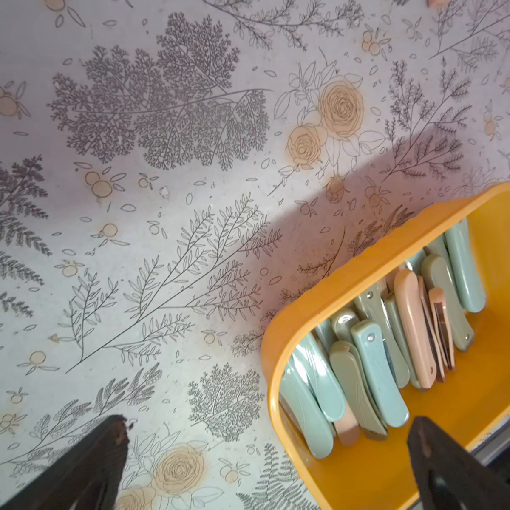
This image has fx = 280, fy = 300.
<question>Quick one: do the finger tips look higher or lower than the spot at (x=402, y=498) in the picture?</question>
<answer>higher</answer>
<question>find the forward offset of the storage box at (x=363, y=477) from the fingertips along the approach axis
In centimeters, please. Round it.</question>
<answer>7 cm</answer>
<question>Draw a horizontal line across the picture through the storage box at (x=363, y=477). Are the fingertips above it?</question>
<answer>yes</answer>
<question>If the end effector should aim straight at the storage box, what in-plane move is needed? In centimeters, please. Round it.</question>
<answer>right by 7 cm, then down by 16 cm</answer>
